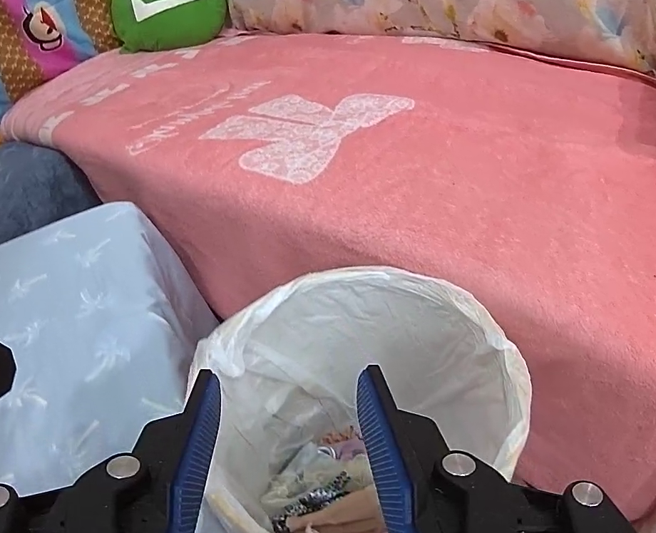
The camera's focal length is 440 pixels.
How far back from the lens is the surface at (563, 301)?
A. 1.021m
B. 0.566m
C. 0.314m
C
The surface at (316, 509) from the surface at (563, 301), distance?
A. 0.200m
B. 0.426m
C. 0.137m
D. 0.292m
D
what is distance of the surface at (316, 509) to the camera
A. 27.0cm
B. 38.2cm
B
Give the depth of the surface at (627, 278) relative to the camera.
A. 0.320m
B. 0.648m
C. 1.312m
A
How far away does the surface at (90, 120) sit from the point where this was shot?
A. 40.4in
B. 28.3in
B
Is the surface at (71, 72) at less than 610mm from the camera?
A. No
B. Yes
A
